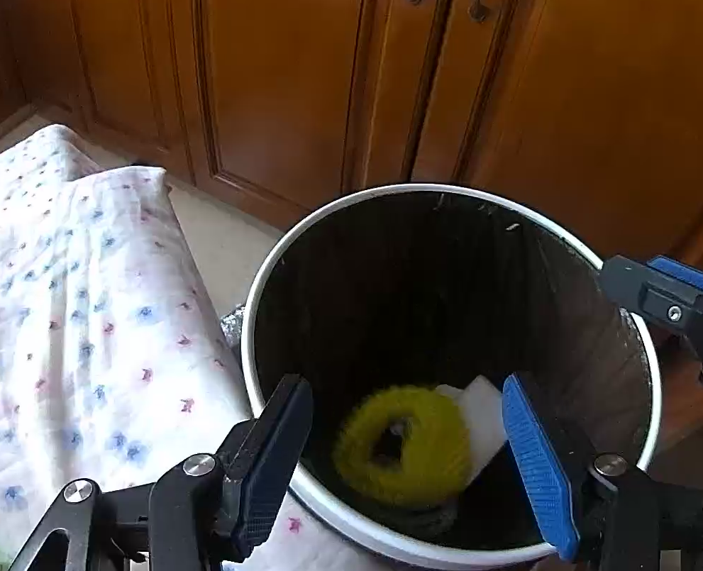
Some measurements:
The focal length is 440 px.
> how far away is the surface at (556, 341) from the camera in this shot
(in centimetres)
25.6 centimeters
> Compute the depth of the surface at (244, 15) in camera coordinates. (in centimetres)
51.4 centimeters
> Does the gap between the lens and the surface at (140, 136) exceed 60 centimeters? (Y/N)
Y
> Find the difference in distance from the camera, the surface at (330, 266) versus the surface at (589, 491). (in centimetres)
16.9 centimeters
